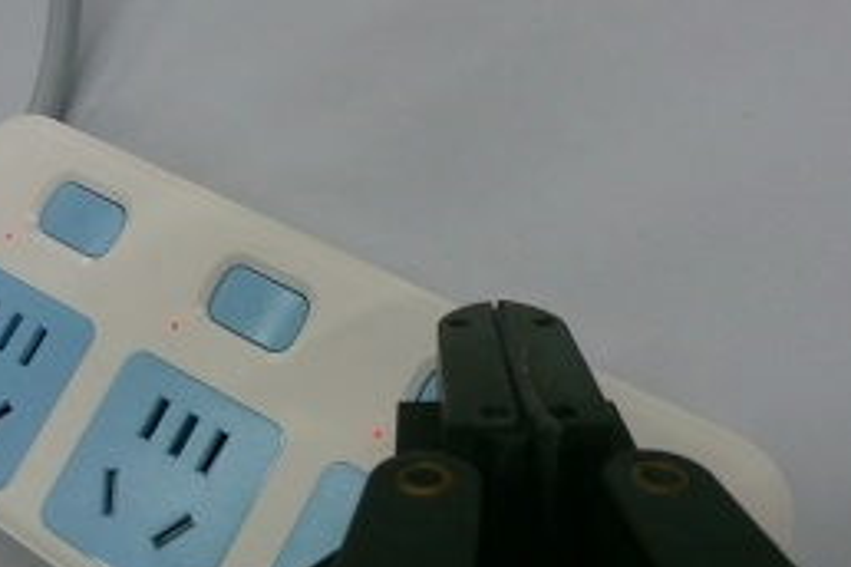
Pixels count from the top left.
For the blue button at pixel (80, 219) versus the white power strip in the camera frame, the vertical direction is up.
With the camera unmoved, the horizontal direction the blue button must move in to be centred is right.
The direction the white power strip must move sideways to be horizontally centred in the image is right.
